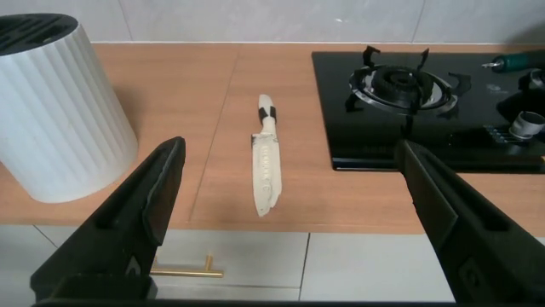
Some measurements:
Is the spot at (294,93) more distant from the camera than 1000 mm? No.
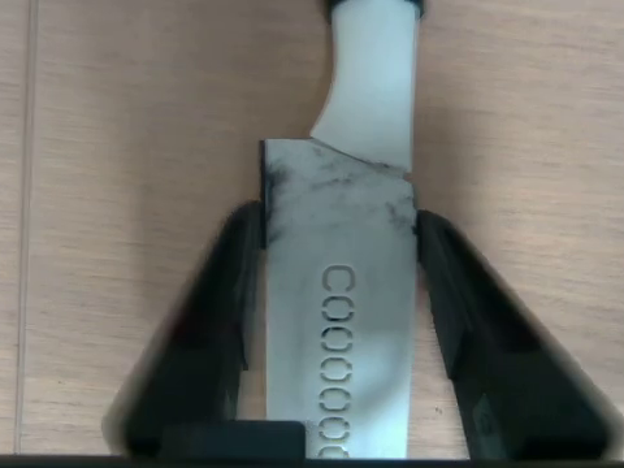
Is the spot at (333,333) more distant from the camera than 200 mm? No.
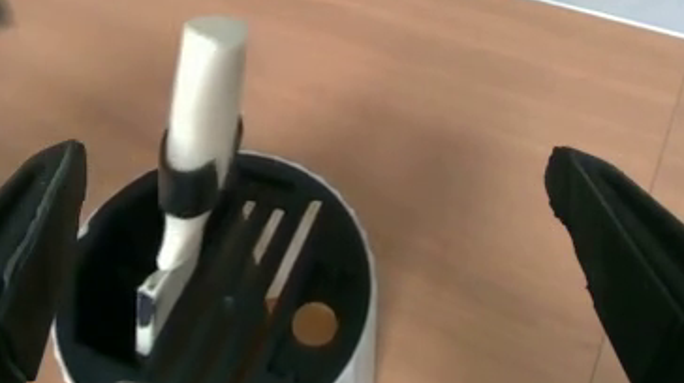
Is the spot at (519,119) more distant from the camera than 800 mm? No.
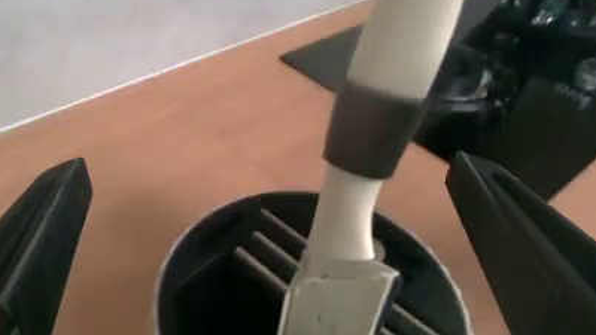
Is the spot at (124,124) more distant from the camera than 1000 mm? No.
